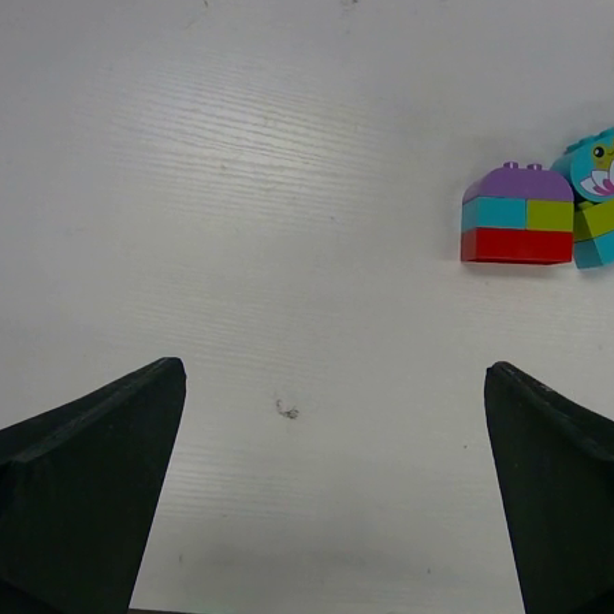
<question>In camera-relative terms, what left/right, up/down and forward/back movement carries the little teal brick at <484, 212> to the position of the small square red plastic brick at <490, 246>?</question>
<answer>0.4 centimetres to the right, then 2.1 centimetres down, then 0.1 centimetres forward</answer>
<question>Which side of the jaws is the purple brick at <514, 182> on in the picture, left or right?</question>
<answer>right</answer>
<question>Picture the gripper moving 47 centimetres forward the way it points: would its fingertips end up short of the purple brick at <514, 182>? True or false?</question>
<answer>false</answer>
